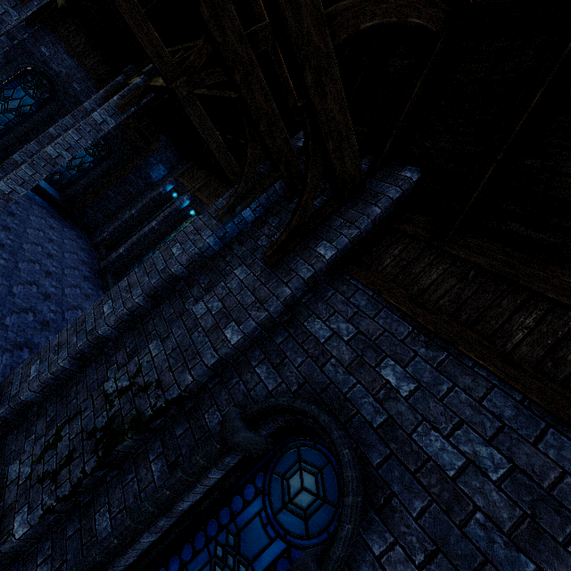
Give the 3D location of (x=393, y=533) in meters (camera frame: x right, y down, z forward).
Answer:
(0.76, 1.75, 2.02)

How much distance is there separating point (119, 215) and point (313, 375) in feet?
57.2

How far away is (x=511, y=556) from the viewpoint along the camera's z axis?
1.74m

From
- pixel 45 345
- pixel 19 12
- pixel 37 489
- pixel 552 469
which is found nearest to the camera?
pixel 552 469

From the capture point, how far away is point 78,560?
260 cm

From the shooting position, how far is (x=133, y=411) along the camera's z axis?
3.27 m

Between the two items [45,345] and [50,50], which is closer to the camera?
[45,345]

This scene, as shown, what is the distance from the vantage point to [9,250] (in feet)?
29.9

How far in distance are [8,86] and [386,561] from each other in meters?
19.6

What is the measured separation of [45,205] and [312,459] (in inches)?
705

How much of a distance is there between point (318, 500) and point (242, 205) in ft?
13.4

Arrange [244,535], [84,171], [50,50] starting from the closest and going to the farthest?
[244,535], [50,50], [84,171]

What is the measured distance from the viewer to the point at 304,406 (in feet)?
8.21

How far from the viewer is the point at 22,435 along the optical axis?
14.0ft

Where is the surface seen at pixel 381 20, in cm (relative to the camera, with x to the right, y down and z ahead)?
(96, -264, 285)

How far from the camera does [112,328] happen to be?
462 cm

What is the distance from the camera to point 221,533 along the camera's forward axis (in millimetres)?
2861

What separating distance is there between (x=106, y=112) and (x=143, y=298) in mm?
7178

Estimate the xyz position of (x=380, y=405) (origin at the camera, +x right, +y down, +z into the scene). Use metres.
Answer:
(0.84, 1.06, 2.51)

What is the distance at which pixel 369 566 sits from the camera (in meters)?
1.97

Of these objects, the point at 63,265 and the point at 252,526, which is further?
the point at 63,265

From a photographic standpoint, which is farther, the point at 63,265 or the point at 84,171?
the point at 84,171

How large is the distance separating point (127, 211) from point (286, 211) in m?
15.0
